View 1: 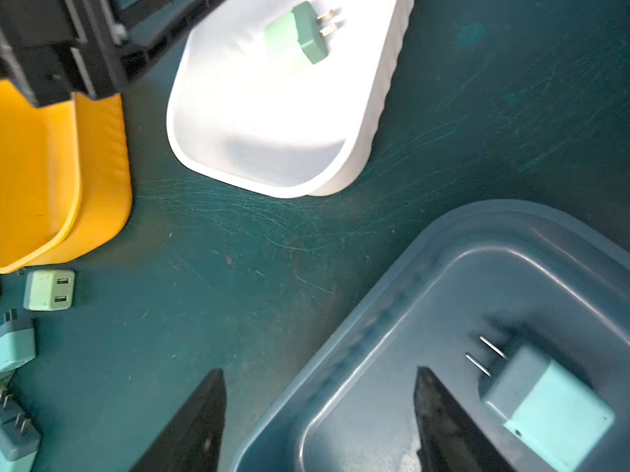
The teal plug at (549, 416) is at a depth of 171 millimeters.
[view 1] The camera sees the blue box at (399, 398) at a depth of 226 millimeters.
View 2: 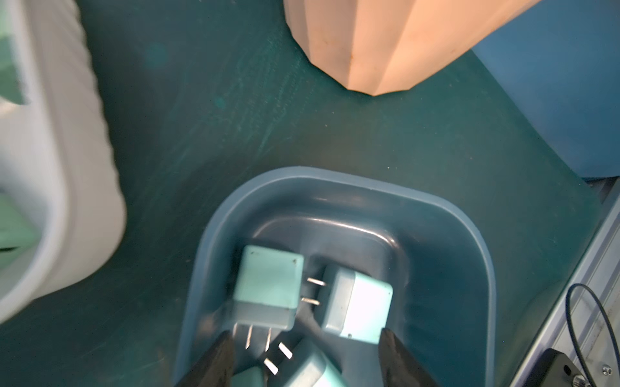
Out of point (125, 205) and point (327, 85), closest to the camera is point (125, 205).
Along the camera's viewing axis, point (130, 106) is 151 millimeters out.
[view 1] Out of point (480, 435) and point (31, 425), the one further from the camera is point (31, 425).
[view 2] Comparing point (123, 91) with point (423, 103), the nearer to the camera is point (123, 91).
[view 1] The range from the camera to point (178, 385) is 302 millimeters.
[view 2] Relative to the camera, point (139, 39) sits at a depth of 156 millimeters.
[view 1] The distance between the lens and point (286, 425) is 233 millimeters.
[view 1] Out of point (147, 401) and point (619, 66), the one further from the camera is point (147, 401).
